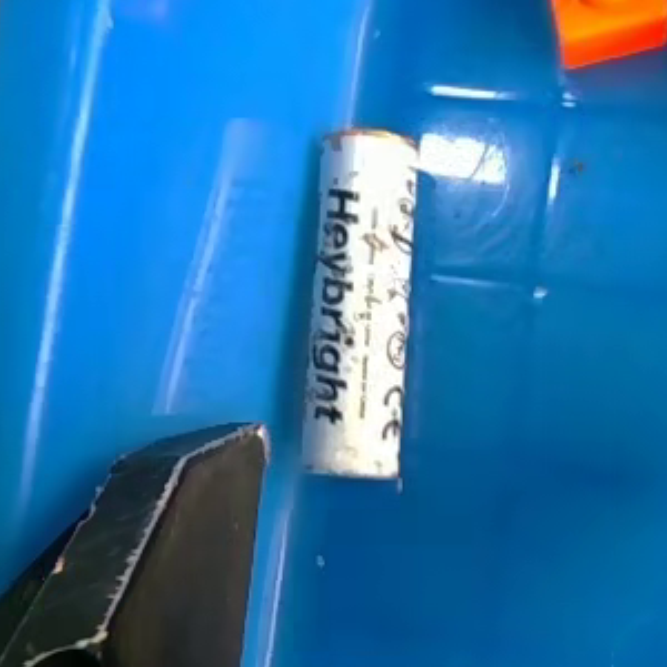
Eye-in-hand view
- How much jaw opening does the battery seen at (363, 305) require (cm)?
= 1.4
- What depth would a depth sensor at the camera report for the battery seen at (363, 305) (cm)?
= 12.7
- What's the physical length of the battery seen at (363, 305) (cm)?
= 5.1
